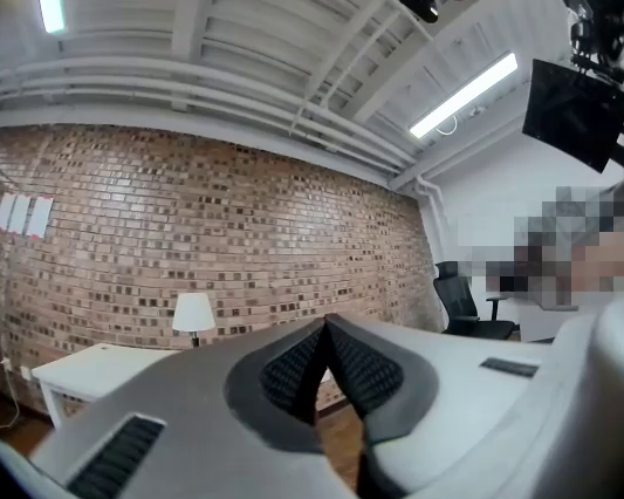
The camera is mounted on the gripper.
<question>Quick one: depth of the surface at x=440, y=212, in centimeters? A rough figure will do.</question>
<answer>217cm or so.</answer>
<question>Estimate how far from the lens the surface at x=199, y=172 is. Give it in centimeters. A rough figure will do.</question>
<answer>Maybe 110cm.</answer>
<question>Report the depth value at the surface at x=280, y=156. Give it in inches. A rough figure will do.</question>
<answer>Roughly 59in.</answer>
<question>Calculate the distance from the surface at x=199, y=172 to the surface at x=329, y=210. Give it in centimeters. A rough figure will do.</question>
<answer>I get 116cm.</answer>
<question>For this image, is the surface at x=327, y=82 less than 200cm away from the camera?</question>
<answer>yes</answer>
